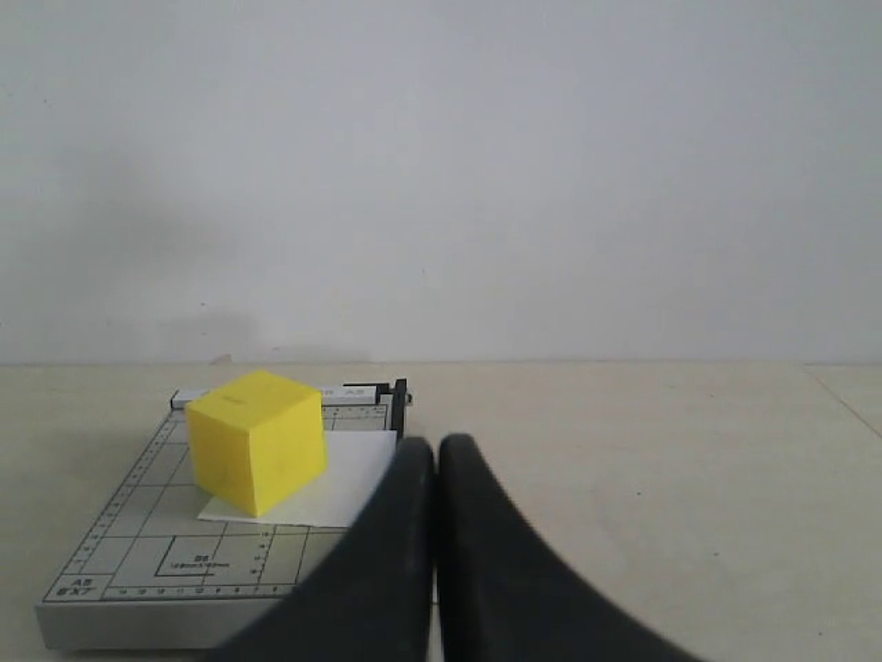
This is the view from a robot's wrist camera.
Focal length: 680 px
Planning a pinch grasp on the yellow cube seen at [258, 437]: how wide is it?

0.084 m.

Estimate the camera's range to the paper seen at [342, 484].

0.445 m.

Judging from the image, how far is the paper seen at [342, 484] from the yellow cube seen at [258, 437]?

0.072 m.

